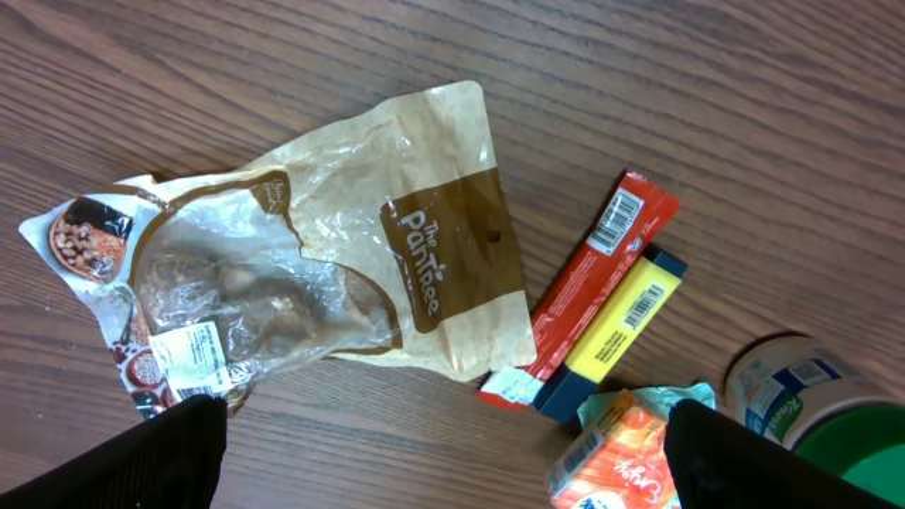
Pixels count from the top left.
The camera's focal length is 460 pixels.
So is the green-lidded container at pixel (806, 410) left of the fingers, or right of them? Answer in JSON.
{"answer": "right"}
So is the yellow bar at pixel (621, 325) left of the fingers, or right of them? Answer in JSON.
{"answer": "right"}
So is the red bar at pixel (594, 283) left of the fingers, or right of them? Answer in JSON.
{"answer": "right"}
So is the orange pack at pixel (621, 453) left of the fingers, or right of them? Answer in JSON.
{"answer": "right"}
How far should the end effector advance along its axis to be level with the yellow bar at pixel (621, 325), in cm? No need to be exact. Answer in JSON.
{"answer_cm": 14}
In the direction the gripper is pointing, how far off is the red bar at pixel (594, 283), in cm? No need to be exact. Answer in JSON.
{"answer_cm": 14}
